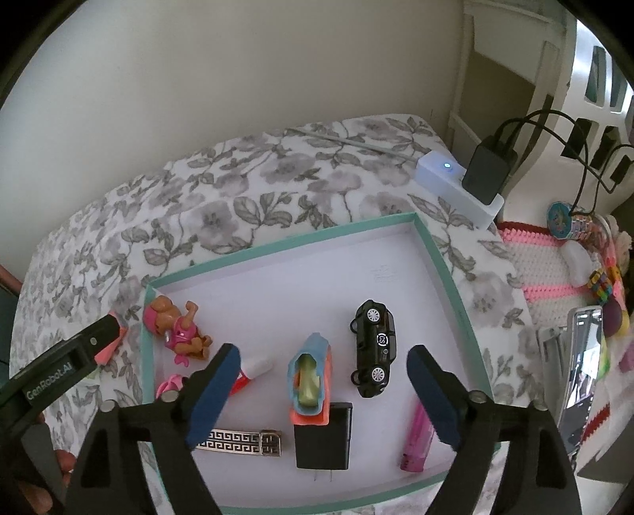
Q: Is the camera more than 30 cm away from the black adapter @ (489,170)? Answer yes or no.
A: no
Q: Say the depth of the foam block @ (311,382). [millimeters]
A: 128
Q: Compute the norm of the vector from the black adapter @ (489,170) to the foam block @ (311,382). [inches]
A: 9.7
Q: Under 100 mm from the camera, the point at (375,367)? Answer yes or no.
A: no
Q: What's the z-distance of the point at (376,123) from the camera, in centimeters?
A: 34.6
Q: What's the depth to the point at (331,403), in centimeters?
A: 16.7
